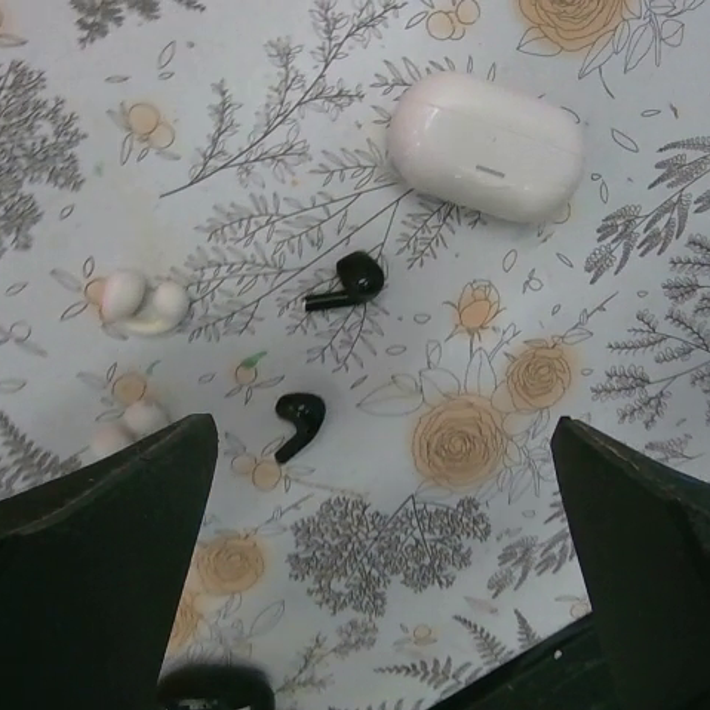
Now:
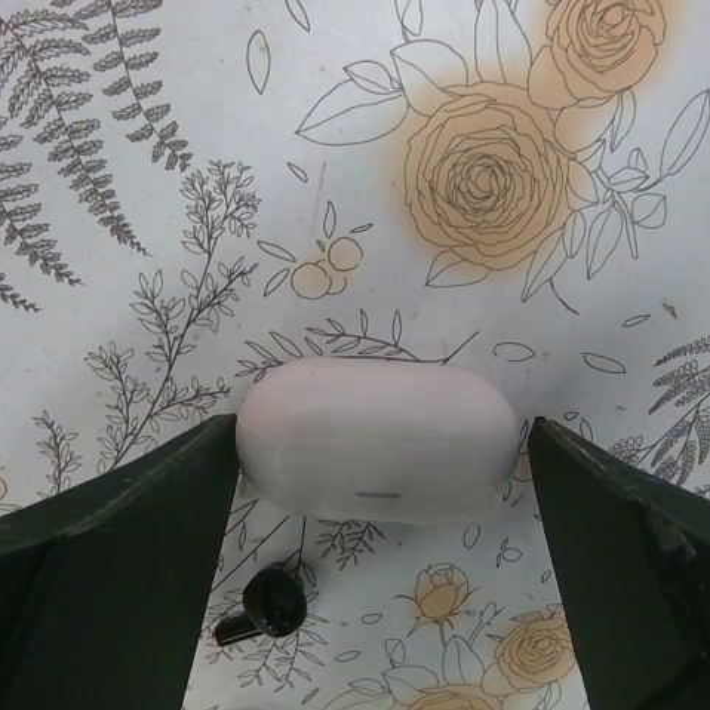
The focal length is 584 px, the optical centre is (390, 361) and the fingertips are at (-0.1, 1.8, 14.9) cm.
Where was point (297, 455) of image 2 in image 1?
[443, 124]
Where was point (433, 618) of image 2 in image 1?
[467, 328]
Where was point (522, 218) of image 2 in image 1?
[589, 16]
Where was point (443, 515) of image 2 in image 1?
[512, 218]
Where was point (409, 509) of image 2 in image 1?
[501, 195]
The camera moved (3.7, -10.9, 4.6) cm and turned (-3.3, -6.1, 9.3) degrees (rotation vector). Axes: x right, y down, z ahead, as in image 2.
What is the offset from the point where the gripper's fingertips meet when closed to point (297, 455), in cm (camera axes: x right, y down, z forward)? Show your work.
Match in image 1: (443, 124)
Lens distortion: small
Corrected for the turn = (443, 124) rotated by (3.3, 6.1, -9.3) degrees = (465, 70)
Disparity in y = 70 − 455 = -385 px
Pixels from centre = 70 − 361 = -291 px
Depth = (focal length × move down − pixels from centre × move ahead) ÷ disparity = (584 × (-10.9) − (-291) × 4.6) ÷ (-385) = (-6365.6 − (-1338.6)) ÷ (-385) = -5027 ÷ (-385) = 13.1 cm
Right of the camera = (x − centre x) × depth ÷ focal length = (297 − 390) × 13.1 ÷ 584 = -2.1 cm
Down from the camera = (y − centre y) × depth ÷ focal length = (455 − 361) × 13.1 ÷ 584 = 2.1 cm
From the fingertips = (right, down, depth) − fingertips = (-2.1, 2.1, 13.1) − (-0.1, 1.8, 14.9) = (-2.0, 0.3, -1.8) cm
Between the fingers? maybe
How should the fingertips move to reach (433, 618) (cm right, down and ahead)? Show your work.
Match in image 1: (467, 328)
Lens distortion: small
Corrected for the turn = (467, 328) rotated by (3.3, 6.1, -9.3) degrees = (522, 276)
Disparity in y = 276 − 618 = -342 px
Pixels from centre = 276 − 361 = -85 px
Depth = (focal length × move down − pixels from centre × move ahead) ÷ disparity = (584 × (-10.9) − (-85) × 4.6) ÷ (-342) = (-6365.6 − (-391)) ÷ (-342) = -5974.6 ÷ (-342) = 17.5 cm
Right of the camera = (x − centre x) × depth ÷ focal length = (433 − 390) × 17.5 ÷ 584 = 1.3 cm
Down from the camera = (y − centre y) × depth ÷ focal length = (618 − 361) × 17.5 ÷ 584 = 7.7 cm
From the fingertips = (right, down, depth) − fingertips = (1.3, 7.7, 17.5) − (-0.1, 1.8, 14.9) = (1.4, 5.9, 2.6) cm
Between the fingers? no
